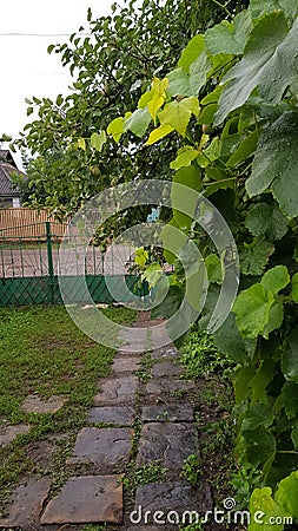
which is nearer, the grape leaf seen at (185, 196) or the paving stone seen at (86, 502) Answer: the grape leaf
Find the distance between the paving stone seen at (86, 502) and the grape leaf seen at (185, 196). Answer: 238.7 cm
